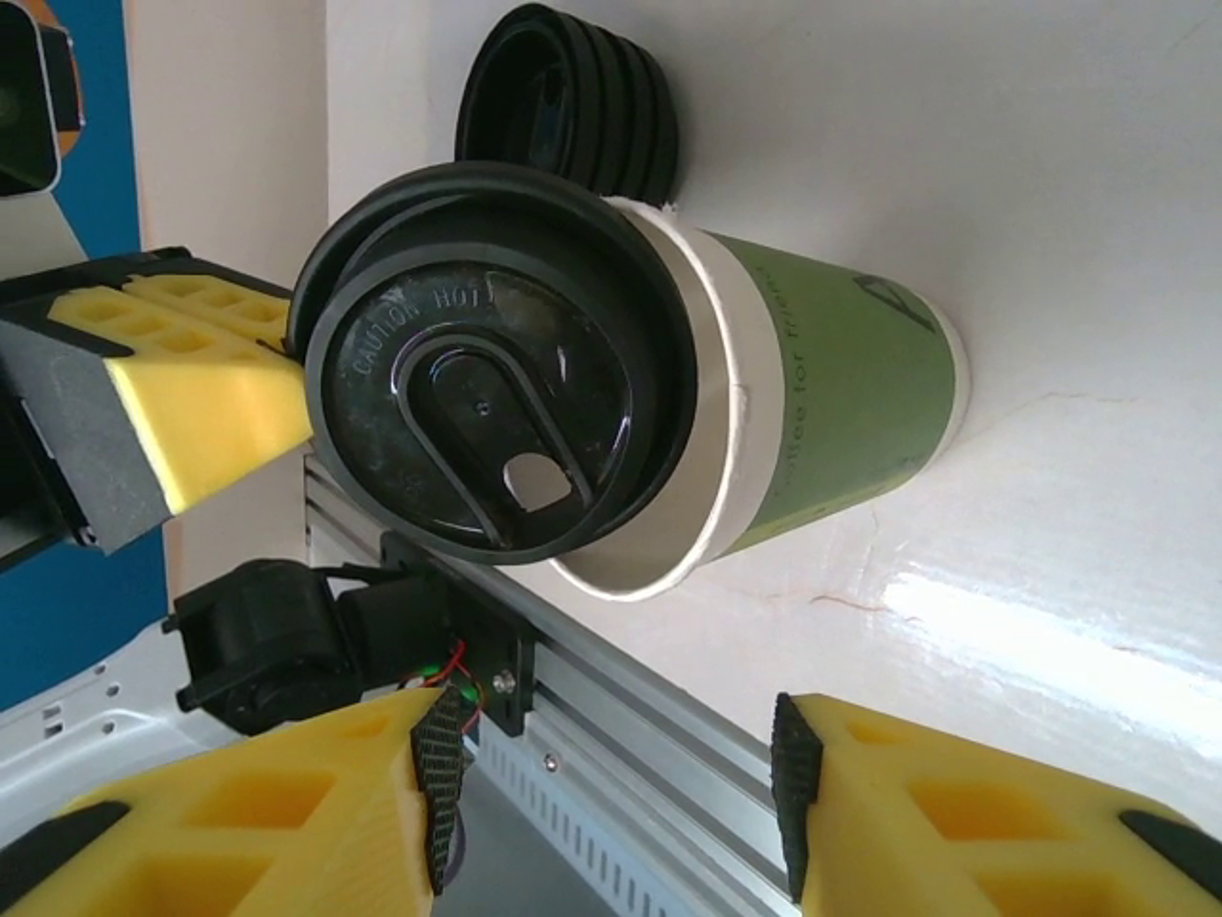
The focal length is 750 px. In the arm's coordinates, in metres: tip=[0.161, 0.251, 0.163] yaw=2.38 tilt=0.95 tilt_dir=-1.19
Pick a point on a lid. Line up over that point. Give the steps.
Lid: pixel (478, 373)
Spot straight below the gripper: (1093, 551)
Offset right in the image ≈ -0.053 m
Offset up in the image ≈ 0.044 m
Image right, in the arm's axes = (cos(yaw), sin(yaw)) = (cos(2.38), sin(2.38)) = (-0.724, 0.690)
Image up, in the arm's axes = (-sin(yaw), cos(yaw)) = (-0.690, -0.724)
Move = offset right × image right + offset up × image up = -0.053 × (-0.724, 0.690) + 0.044 × (-0.690, -0.724) = (0.008, -0.068) m
Target = tip + move = (0.161, 0.251) + (0.008, -0.068) = (0.169, 0.183) m
Distance to move = √(0.008² + (-0.068)²) = 0.068 m
Lined up already (within 0.02 m)? 0.068 ≥ 0.02, so no
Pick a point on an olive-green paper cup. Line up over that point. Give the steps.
Olive-green paper cup: pixel (820, 394)
Spot straight below the gripper: (1093, 551)
Offset right in the image ≈ -0.022 m
Offset up in the image ≈ 0.039 m
Image right, in the arm's axes = (cos(yaw), sin(yaw)) = (cos(2.38), sin(2.38)) = (-0.724, 0.690)
Image up, in the arm's axes = (-sin(yaw), cos(yaw)) = (-0.690, -0.724)
Move = offset right × image right + offset up × image up = -0.022 × (-0.724, 0.690) + 0.039 × (-0.690, -0.724) = (-0.011, -0.043) m
Target = tip + move = (0.161, 0.251) + (-0.011, -0.043) = (0.150, 0.208) m
Distance to move = √((-0.011)² + (-0.043)²) = 0.044 m
Lined up already (within 0.02 m)? 0.044 ≥ 0.02, so no
